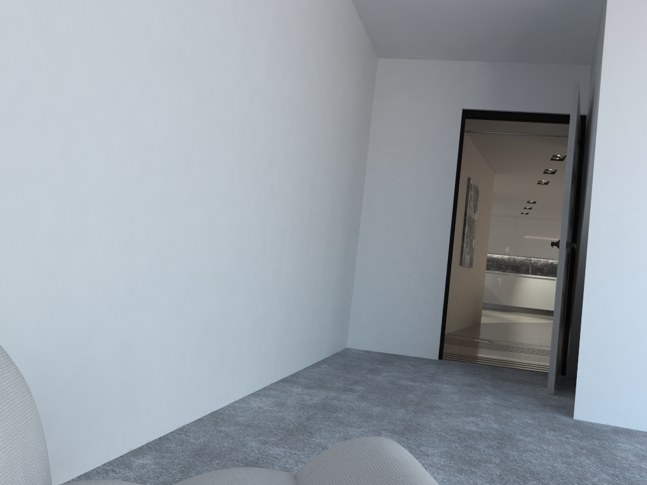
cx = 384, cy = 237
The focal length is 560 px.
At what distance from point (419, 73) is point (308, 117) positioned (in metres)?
1.86

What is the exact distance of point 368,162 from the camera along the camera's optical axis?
4.76 m

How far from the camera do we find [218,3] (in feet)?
6.81

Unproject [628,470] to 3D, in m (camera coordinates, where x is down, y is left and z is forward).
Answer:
(0.90, -0.94, 2.14)

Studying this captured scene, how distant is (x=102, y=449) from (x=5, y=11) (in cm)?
121

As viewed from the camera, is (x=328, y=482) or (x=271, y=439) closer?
(x=328, y=482)

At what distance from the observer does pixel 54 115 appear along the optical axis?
136cm

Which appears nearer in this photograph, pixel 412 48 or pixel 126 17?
pixel 126 17

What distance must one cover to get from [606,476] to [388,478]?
65.7 inches

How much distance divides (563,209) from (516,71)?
156 centimetres

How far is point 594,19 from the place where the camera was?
148 inches

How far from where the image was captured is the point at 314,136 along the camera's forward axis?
332cm

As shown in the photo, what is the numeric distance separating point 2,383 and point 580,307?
3815mm

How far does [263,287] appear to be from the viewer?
275cm

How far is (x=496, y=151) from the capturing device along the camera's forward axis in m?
7.72

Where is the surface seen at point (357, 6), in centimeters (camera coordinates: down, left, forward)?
(-162, 19, 391)

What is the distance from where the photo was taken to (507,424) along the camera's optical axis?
264 centimetres

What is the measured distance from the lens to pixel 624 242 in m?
2.91

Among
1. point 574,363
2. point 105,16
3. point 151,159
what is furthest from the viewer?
point 574,363

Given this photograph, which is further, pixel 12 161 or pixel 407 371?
pixel 407 371

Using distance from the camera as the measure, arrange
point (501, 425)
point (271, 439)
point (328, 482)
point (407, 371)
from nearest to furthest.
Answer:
1. point (328, 482)
2. point (271, 439)
3. point (501, 425)
4. point (407, 371)

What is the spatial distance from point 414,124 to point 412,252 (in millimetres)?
1084

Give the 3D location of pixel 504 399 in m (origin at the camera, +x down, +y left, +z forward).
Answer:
(0.94, -0.69, 3.22)
